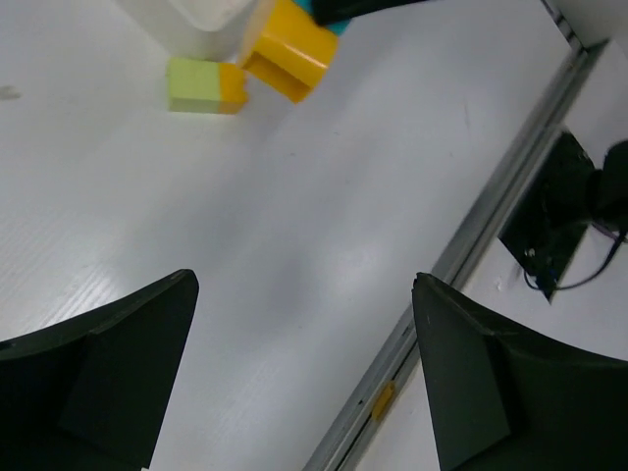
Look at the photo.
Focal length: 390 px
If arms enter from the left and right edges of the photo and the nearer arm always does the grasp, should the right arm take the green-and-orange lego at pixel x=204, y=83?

no

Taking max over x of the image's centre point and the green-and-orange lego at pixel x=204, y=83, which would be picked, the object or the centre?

the centre

